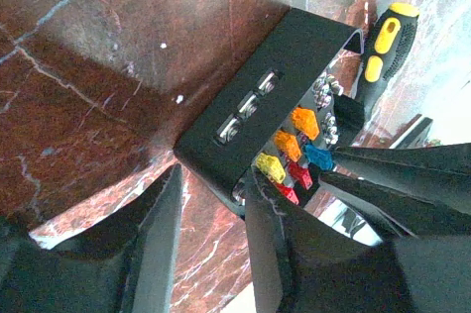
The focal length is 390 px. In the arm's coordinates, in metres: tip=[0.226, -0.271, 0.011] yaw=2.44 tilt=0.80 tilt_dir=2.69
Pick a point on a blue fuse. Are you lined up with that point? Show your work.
Blue fuse: pixel (319, 157)
Going straight down, the gripper lands at: (198, 168)
Offset right in the image: about 0.064 m
Offset up in the image: about -0.026 m (as if seen from straight overhead; perspective puts the point's pixel above the landing spot)
Image right, in the arm's axes = (cos(yaw), sin(yaw)) = (cos(2.44), sin(2.44)) = (-0.764, 0.645)
Image up, in the arm's axes = (-sin(yaw), cos(yaw)) = (-0.645, -0.764)
Move = offset right * image right + offset up * image up = 0.064 * (-0.764, 0.645) + (-0.026) * (-0.645, -0.764) = (-0.032, 0.061) m
Target = tip + move = (0.226, -0.271) + (-0.032, 0.061) = (0.194, -0.210) m
Length of the move = sqrt((-0.032)^2 + 0.061^2) = 0.069 m
Lined up (within 0.02 m)? 0.069 >= 0.02, so no
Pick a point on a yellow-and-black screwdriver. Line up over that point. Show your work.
Yellow-and-black screwdriver: pixel (393, 34)
Going straight down, the gripper lands at: (198, 168)
Offset right in the image: about 0.159 m
Offset up in the image: about 0.001 m
Image right, in the arm's axes = (cos(yaw), sin(yaw)) = (cos(2.44), sin(2.44)) = (-0.764, 0.645)
Image up, in the arm's axes = (-sin(yaw), cos(yaw)) = (-0.645, -0.764)
Move = offset right * image right + offset up * image up = 0.159 * (-0.764, 0.645) + 0.001 * (-0.645, -0.764) = (-0.122, 0.102) m
Target = tip + move = (0.226, -0.271) + (-0.122, 0.102) = (0.104, -0.169) m
Length of the move = sqrt((-0.122)^2 + 0.102^2) = 0.159 m
Lined up before the move (within 0.02 m)? 0.159 >= 0.02, so no
